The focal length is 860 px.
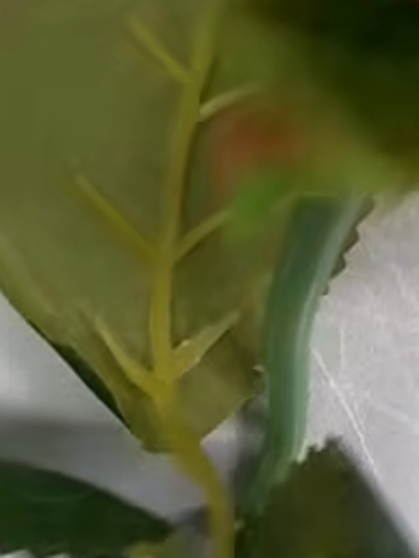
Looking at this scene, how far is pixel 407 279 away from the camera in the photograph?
96 mm

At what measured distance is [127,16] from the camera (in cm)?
7.5

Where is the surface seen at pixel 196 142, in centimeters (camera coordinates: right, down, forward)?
(-0.1, -1.3, 8.0)

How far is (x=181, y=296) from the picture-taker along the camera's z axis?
0.087 meters

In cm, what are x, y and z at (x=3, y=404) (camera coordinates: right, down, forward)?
(-2.2, 1.3, 9.4)

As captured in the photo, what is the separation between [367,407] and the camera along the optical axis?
10.3 cm

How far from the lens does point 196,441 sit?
94 mm

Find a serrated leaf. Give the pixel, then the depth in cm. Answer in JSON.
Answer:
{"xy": [144, 142], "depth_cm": 8.0}

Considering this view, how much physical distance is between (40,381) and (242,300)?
23 millimetres

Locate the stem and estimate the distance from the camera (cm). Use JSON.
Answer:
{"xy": [289, 326], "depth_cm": 9.2}

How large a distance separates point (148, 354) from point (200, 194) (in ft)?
0.057

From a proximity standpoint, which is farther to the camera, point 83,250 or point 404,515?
point 404,515

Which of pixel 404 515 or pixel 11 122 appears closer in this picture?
pixel 11 122

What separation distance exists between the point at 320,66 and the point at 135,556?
0.178 ft

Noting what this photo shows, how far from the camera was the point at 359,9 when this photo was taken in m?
0.075

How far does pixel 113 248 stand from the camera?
0.084m

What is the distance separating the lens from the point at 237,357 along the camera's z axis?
92 mm

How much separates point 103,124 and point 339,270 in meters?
0.031
